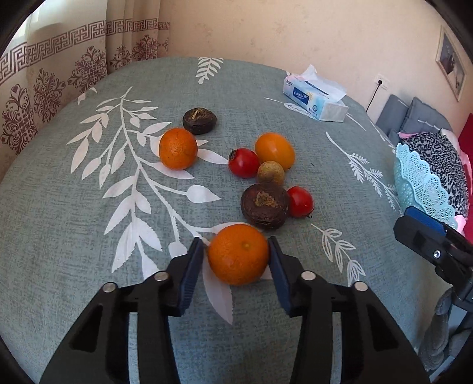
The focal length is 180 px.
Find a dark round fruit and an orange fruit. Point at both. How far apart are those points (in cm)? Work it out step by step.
Dark round fruit: pixel (265, 203), depth ~ 13.6 cm
Orange fruit: pixel (239, 252), depth ~ 9.9 cm
Difference in the image plane ~ 3.3 cm
Depth difference = 13.6 - 9.9 = 3.7 cm
Distance = sqrt(difference in the image plane**2 + depth difference**2) = sqrt(3.3**2 + 3.7**2) = 5.0 cm
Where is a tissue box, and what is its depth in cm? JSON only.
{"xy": [311, 97], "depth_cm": 28.7}
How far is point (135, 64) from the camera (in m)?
0.334
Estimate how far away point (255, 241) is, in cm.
10.6
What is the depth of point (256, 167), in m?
0.167
